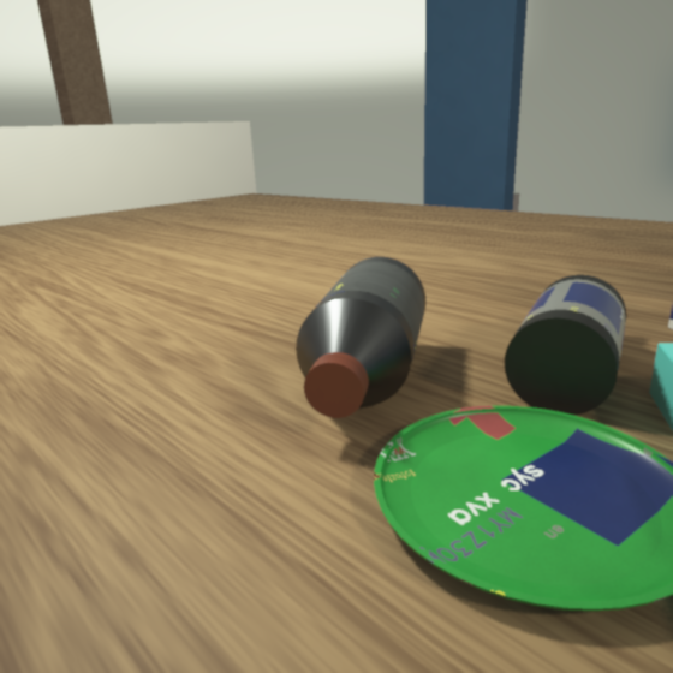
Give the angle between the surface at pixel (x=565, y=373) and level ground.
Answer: 90°.
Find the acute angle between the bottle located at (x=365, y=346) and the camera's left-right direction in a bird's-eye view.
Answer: 77°.
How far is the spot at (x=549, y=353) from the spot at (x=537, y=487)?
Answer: 80 mm.
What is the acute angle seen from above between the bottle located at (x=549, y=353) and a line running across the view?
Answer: 61°.
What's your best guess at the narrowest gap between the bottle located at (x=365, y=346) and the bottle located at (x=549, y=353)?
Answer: 50 mm.
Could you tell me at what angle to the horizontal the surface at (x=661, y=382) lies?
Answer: 90°.
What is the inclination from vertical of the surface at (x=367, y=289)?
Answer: 81°.
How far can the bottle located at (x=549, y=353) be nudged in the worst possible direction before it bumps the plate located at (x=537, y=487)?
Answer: 14 mm.
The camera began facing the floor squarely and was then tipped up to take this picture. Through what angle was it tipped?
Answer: 69°.
